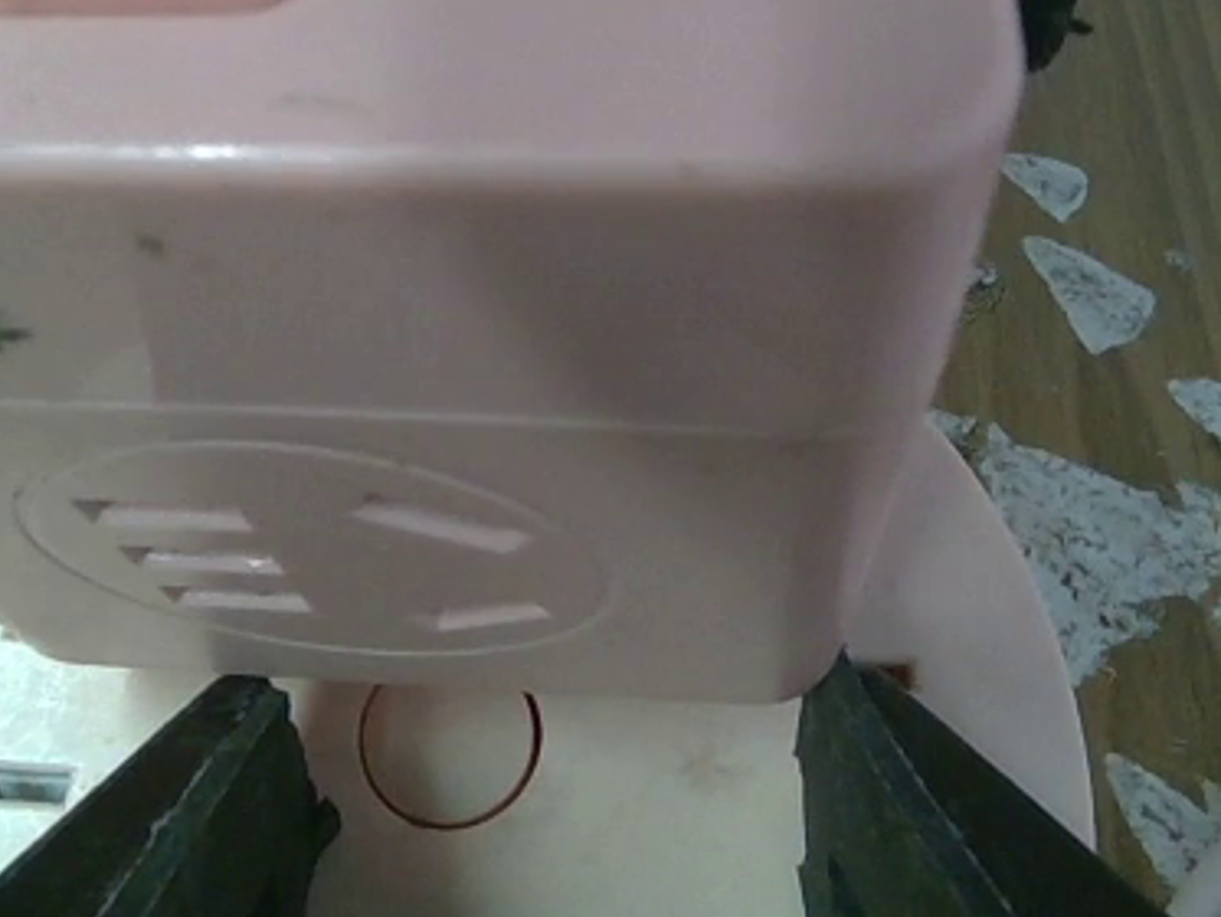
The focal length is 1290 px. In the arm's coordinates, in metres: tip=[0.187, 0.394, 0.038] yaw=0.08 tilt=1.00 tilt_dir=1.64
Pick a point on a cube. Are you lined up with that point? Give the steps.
Cube: pixel (315, 171)
Where the gripper would land if lowered vertically: (555, 746)
Gap right in the picture ~ -0.008 m
Gap up in the picture ~ 0.003 m
Picture right, in the arm's axes = (cos(yaw), sin(yaw)) = (cos(0.08), sin(0.08)) = (0.997, 0.080)
Picture up, in the arm's axes = (-sin(yaw), cos(yaw)) = (-0.080, 0.997)
Move = gap right * picture right + gap up * picture up = -0.008 * (0.997, 0.080) + 0.003 * (-0.080, 0.997) = (-0.008, 0.002) m
Target = tip + move = (0.187, 0.394) + (-0.008, 0.002) = (0.179, 0.396) m
Length of the move = sqrt((-0.008)**2 + 0.002**2) = 0.008 m
Lined up (within 0.02 m)? 0.008 < 0.02, so yes
